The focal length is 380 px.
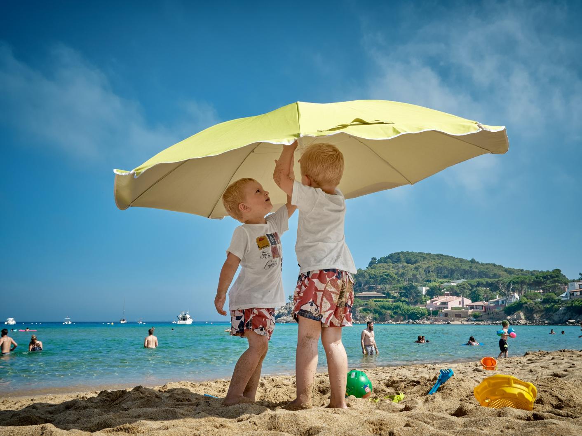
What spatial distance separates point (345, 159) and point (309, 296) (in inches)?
63.7

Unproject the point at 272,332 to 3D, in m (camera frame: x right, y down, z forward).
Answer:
(-0.15, 0.89, 3.00)

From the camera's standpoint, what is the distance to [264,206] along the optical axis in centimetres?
320

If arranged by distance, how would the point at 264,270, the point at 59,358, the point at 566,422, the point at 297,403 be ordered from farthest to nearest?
the point at 59,358
the point at 264,270
the point at 297,403
the point at 566,422

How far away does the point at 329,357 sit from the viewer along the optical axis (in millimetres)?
2582

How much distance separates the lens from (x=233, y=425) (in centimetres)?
219

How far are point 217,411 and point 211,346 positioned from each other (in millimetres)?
19875

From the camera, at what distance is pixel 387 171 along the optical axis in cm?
380

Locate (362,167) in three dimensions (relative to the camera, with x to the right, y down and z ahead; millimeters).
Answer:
(700, -495, 3785)

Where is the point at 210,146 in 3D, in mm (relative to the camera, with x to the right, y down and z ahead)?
(-530, -472, 2529)

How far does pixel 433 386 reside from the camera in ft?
12.5

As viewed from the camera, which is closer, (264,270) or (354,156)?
(264,270)

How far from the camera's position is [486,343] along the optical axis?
24.8 metres

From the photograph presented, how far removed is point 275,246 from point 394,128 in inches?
53.5

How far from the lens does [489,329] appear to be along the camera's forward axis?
61.4 metres

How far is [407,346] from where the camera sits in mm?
20203

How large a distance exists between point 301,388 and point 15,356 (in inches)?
665

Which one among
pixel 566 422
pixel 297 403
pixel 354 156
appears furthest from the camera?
pixel 354 156

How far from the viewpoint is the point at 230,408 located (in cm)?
269

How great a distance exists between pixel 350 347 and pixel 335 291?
18019mm

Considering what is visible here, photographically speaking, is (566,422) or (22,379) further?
(22,379)

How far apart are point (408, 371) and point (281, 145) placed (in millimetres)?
5218
